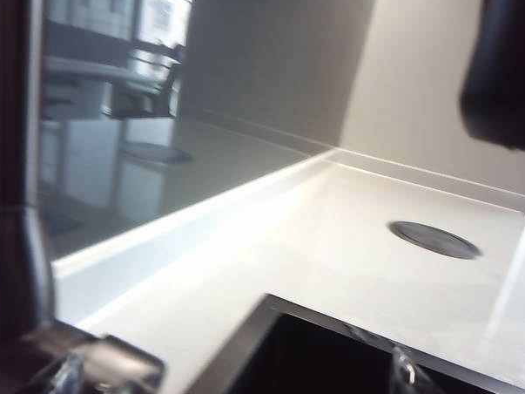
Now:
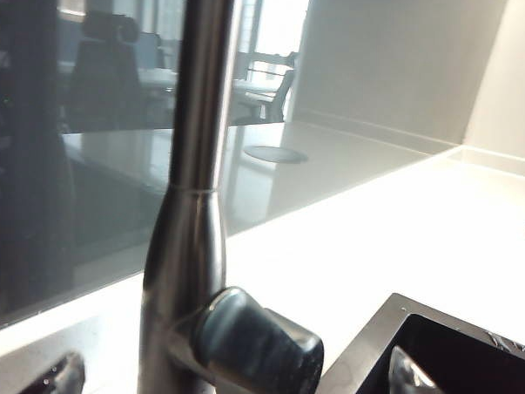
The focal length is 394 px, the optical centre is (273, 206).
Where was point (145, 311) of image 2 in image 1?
out of view
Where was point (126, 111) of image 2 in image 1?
out of view
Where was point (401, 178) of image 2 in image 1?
[281, 178]
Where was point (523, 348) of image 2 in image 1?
[376, 336]
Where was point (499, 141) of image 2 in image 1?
[369, 144]
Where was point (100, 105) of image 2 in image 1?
out of view
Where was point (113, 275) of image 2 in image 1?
out of view
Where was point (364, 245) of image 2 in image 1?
[242, 246]
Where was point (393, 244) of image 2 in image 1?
[270, 244]
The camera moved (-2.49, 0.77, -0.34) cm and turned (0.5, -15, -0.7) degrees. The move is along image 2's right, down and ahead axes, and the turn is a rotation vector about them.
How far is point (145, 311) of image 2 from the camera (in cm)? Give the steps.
In image 1: out of view, so can't triangulate
Depth ≈ 19.4 cm
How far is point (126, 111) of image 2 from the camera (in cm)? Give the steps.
In image 1: out of view, so can't triangulate
Depth ≈ 23.1 cm
